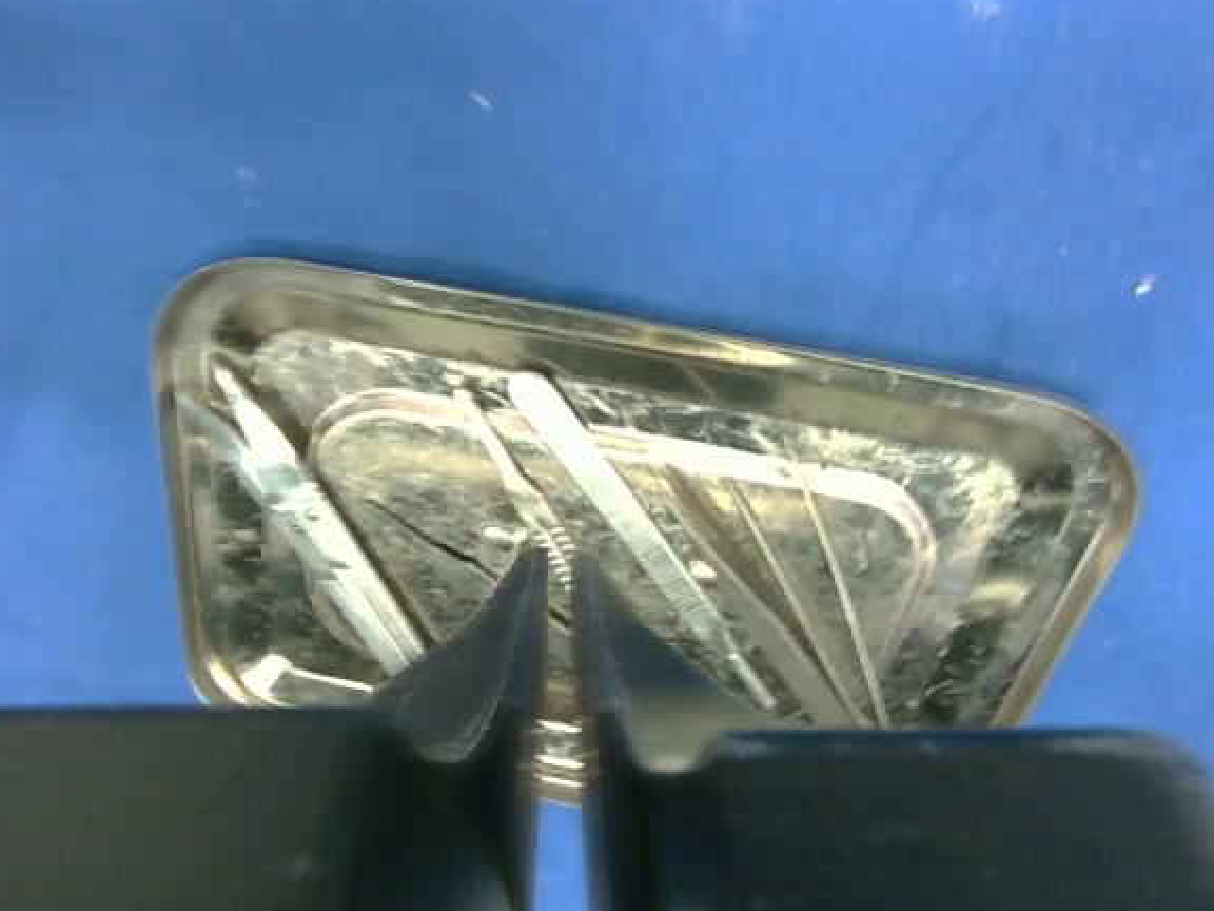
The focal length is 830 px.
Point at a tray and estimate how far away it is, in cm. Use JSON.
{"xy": [938, 517], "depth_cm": 21.4}
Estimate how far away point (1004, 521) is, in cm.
21.2
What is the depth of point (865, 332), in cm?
19.2
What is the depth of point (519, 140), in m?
0.182
